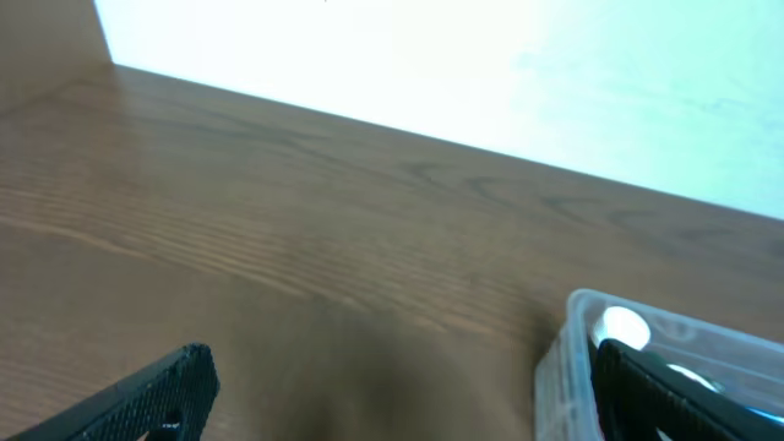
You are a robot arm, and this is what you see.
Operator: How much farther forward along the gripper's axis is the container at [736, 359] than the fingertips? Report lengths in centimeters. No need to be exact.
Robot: ~16 cm
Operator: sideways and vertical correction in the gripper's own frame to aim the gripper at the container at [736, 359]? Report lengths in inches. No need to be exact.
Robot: Right 11 in / down 6 in
